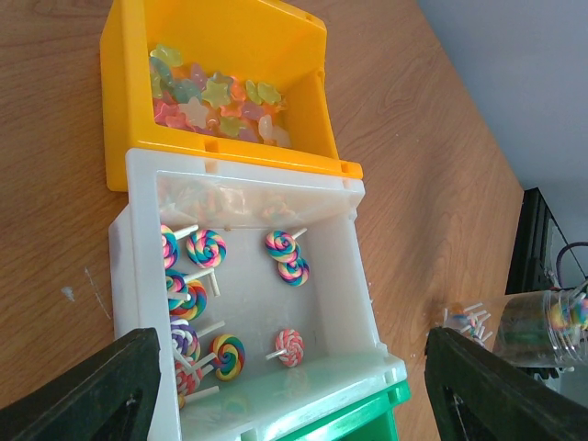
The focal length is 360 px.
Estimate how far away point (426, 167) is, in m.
0.46
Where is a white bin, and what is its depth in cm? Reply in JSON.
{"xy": [243, 201], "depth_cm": 19.9}
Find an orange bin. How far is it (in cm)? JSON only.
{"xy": [258, 40], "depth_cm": 25.1}
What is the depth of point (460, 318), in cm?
35.3
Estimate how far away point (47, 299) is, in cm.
17.2
